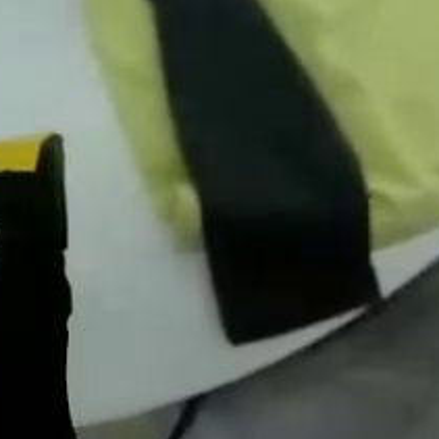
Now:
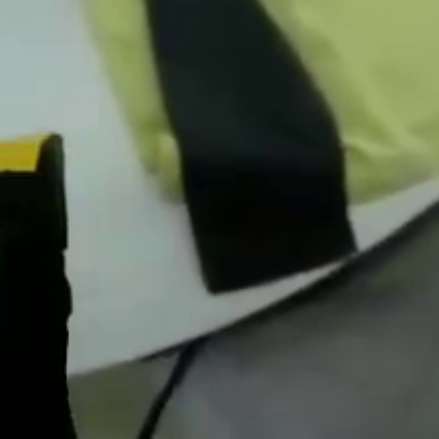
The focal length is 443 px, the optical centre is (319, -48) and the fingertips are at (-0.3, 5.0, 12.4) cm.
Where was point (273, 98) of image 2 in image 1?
[295, 141]
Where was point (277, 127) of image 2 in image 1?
[299, 173]
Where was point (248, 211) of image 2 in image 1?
[270, 261]
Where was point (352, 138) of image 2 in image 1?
[377, 182]
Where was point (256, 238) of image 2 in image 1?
[278, 288]
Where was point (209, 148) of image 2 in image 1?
[228, 197]
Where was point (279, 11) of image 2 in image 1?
[298, 39]
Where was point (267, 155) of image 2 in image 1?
[291, 203]
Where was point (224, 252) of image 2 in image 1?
[245, 303]
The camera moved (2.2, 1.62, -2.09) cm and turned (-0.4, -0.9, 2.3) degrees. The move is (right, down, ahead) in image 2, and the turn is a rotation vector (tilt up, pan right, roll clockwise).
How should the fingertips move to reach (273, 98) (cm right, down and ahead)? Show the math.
Same point in image 1: (295, 141)
Lens distortion: too large to triangulate
Depth by eye: about 24.9 cm
Right of the camera: about -2.7 cm
Down from the camera: about 8.6 cm
Offset = (right, down, depth) - fingertips = (-2.7, 8.6, 24.9) - (-0.3, 5.0, 12.4) = (-2.4, 3.6, 12.5) cm
Between the fingers? no
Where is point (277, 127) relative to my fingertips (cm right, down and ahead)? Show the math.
Same point in image 1: (299, 173)
Lens distortion: too large to triangulate
Depth by eye: about 23.4 cm
Right of the camera: about -2.3 cm
Down from the camera: about 9.8 cm
Offset = (right, down, depth) - fingertips = (-2.3, 9.8, 23.4) - (-0.3, 5.0, 12.4) = (-2.0, 4.8, 11.0) cm
Between the fingers? no
